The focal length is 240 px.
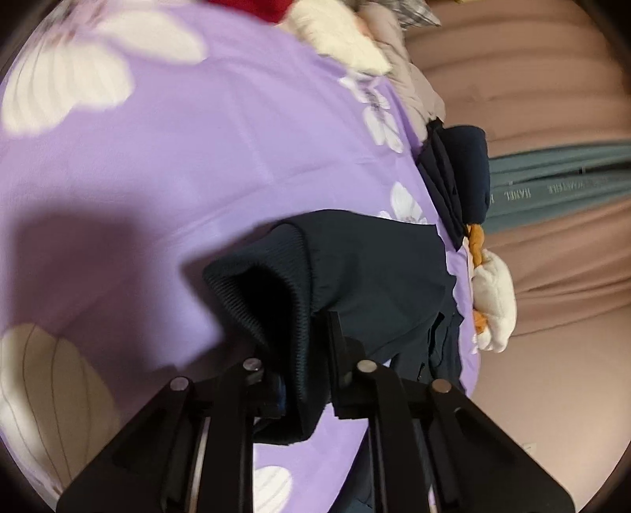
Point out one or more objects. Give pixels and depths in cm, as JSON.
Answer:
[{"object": "folded garment", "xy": [457, 173], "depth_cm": 58.9}, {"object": "sheet", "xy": [196, 157], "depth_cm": 11.7}]

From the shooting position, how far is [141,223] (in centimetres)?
8.9

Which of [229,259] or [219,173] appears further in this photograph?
[219,173]

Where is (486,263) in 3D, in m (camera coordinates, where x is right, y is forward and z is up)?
(0.719, 0.839, -0.022)

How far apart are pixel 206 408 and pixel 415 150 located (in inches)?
27.42

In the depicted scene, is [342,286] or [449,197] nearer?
[342,286]

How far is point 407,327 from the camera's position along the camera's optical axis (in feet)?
0.807

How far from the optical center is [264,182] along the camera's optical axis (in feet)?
0.508

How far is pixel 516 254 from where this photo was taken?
3.702 feet

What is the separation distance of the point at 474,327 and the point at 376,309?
0.855 m

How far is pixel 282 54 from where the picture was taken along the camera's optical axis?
0.186 m

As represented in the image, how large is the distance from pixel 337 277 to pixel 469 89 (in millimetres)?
1448

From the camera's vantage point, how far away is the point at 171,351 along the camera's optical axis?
0.293ft

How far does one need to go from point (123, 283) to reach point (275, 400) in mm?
78

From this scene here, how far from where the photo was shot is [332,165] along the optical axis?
229mm

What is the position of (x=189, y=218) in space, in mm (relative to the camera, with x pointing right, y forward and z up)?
(-62, 107, 19)

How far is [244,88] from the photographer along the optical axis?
15.1cm

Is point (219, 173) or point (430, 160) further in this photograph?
point (430, 160)
